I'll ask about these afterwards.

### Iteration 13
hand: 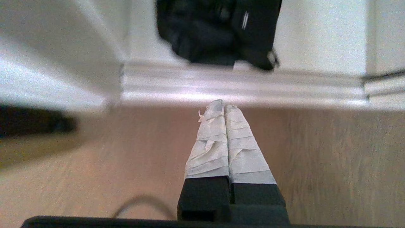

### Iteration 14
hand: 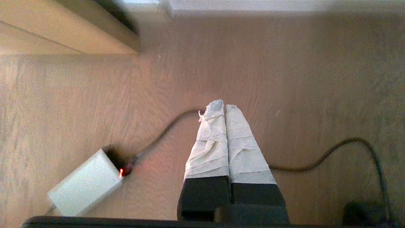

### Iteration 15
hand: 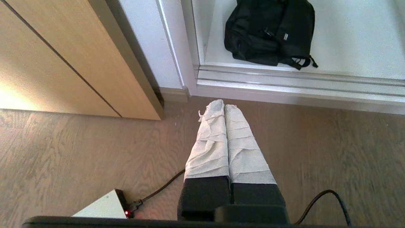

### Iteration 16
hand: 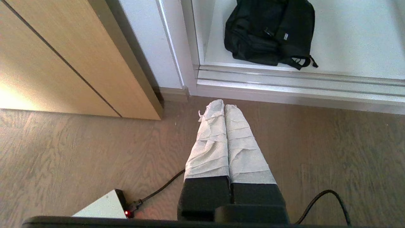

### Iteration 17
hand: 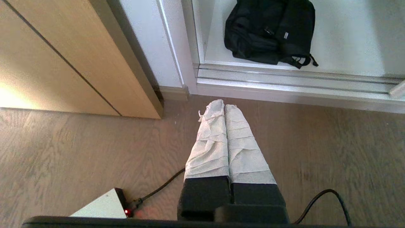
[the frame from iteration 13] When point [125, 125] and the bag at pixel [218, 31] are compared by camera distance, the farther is point [125, 125].
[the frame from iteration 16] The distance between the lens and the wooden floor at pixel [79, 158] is 29.7 inches.
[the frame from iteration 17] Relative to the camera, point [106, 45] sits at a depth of 16.6 inches.
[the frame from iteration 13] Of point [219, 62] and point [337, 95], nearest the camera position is point [219, 62].
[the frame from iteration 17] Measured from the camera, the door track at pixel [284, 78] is 29.5 inches away.
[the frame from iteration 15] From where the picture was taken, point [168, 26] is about 19.9 inches away.
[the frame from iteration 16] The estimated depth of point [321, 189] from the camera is 26.1 inches.
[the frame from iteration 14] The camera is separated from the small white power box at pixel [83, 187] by 22.3 inches.
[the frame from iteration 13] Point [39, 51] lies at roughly 7.6 inches from the camera.
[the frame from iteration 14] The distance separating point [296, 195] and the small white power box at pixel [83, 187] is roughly 23.5 inches.
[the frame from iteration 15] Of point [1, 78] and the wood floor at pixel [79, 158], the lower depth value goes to point [1, 78].
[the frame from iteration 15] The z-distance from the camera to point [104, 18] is 14.6 inches.
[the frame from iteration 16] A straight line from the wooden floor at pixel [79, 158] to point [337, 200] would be 35.4 inches long.
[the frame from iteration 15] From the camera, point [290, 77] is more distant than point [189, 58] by 5.2 inches.
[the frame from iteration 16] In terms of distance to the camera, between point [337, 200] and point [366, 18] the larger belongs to point [366, 18].
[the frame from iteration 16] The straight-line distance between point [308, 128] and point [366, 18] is 20.9 inches.
